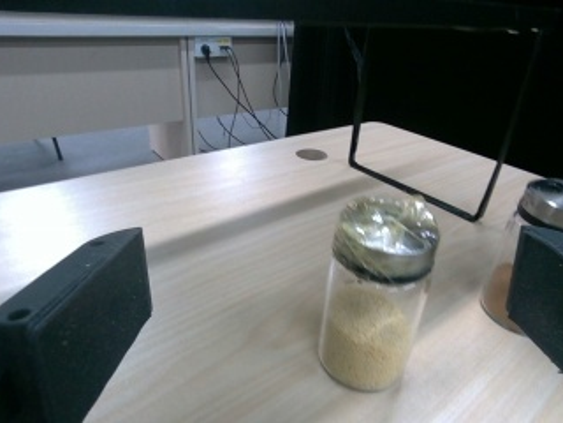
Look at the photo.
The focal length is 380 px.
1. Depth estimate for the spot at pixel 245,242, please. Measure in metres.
0.375 m.
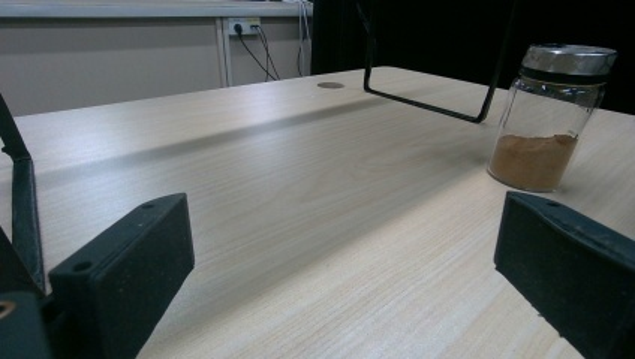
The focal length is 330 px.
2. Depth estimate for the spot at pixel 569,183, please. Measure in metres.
0.283 m.
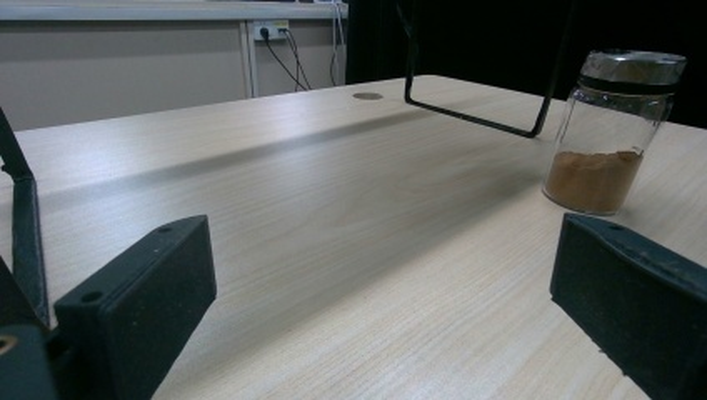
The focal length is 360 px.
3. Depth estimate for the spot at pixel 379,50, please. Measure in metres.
1.580 m.
